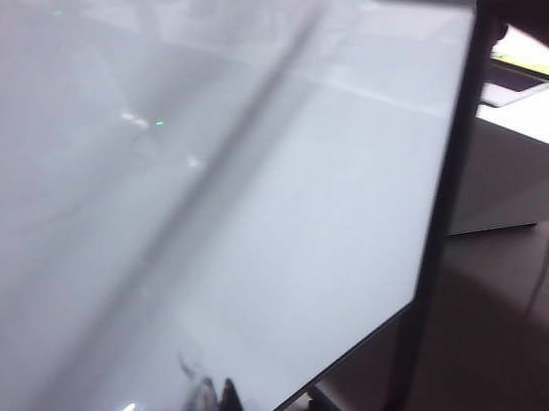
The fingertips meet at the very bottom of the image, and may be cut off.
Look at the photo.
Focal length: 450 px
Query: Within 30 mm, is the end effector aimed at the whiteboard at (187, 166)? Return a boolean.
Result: False
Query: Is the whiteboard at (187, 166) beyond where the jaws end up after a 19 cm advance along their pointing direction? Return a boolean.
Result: True
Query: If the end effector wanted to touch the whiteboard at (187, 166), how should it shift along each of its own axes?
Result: 47 mm left, 53 mm down and 250 mm forward
